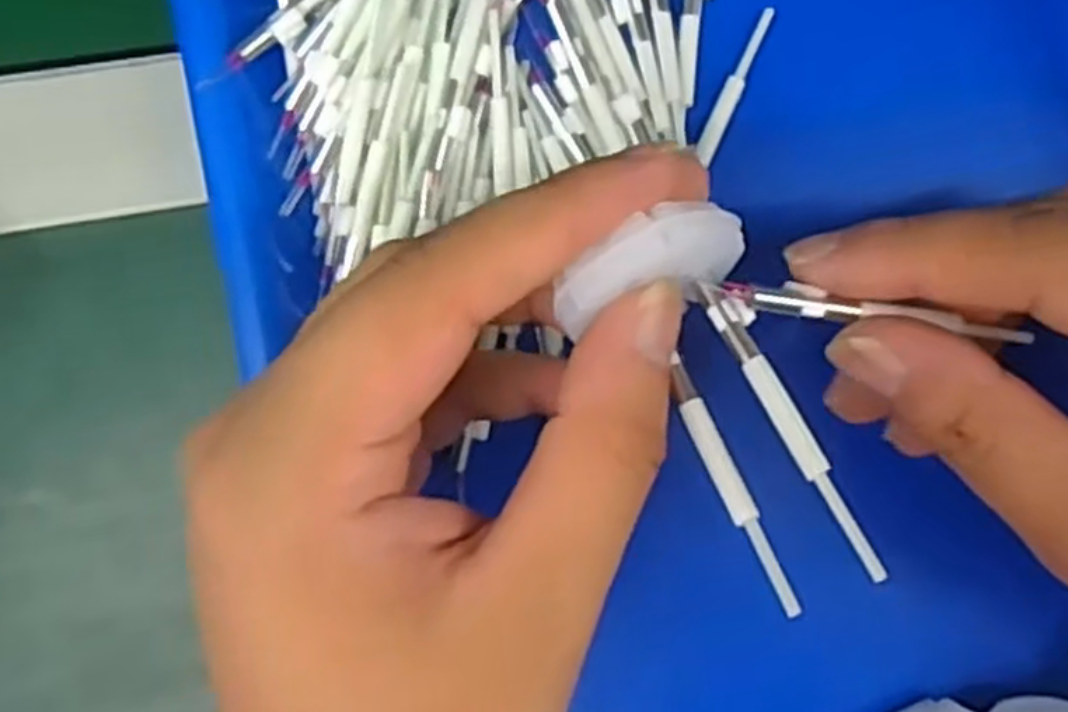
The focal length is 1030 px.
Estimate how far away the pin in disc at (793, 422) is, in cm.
19.1
